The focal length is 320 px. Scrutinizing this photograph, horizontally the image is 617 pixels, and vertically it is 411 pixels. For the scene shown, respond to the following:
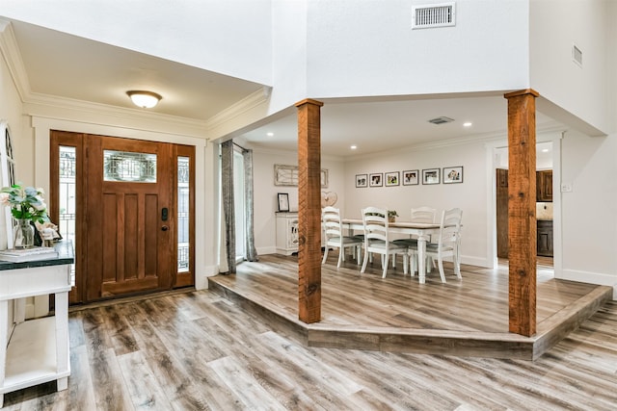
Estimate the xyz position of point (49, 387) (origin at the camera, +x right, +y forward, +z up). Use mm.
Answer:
(-1713, 2131, -1206)

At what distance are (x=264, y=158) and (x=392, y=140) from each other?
8.51 feet

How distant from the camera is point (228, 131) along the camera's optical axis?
414 centimetres

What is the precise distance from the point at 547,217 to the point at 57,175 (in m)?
8.40

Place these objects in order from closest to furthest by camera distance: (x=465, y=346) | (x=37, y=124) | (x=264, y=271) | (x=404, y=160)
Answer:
(x=465, y=346), (x=37, y=124), (x=264, y=271), (x=404, y=160)

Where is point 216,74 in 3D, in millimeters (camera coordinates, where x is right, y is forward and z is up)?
(-844, 2951, 1202)

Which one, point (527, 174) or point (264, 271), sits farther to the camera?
point (264, 271)

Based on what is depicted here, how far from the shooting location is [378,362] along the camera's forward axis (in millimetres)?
2457

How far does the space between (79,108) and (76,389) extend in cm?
300

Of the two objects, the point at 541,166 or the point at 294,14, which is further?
the point at 541,166

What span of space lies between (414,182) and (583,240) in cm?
276

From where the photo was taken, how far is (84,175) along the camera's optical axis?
3721mm

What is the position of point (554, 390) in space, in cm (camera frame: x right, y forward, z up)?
(158, 206, -119)

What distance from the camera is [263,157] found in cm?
666

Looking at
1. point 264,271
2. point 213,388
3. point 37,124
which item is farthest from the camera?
point 264,271

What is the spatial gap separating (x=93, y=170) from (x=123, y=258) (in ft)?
3.64

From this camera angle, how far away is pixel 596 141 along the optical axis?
13.5ft

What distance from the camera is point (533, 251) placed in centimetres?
251

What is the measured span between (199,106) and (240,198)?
7.67 ft

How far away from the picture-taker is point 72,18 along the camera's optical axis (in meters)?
2.26

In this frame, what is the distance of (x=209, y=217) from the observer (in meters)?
4.65

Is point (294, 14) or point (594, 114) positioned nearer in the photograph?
point (294, 14)

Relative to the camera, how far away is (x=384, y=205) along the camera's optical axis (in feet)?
23.0
